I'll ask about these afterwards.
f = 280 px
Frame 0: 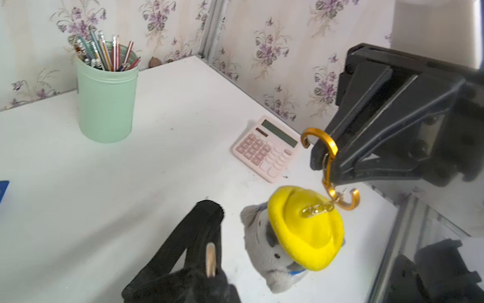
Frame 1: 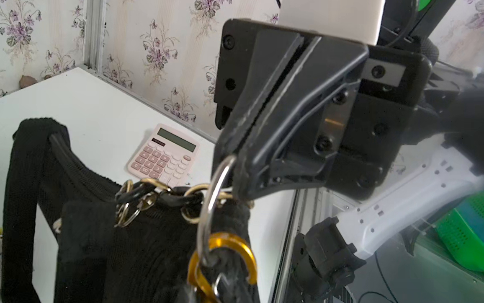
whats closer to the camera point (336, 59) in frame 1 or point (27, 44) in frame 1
Point (336, 59) in frame 1.
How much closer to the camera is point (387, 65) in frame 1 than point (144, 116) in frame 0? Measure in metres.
0.498 m.
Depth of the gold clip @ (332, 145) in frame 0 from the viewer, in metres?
0.158 m.
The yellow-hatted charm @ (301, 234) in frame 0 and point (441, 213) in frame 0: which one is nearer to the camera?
The yellow-hatted charm @ (301, 234) in frame 0.
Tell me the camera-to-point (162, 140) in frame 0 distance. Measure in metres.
0.597 m.
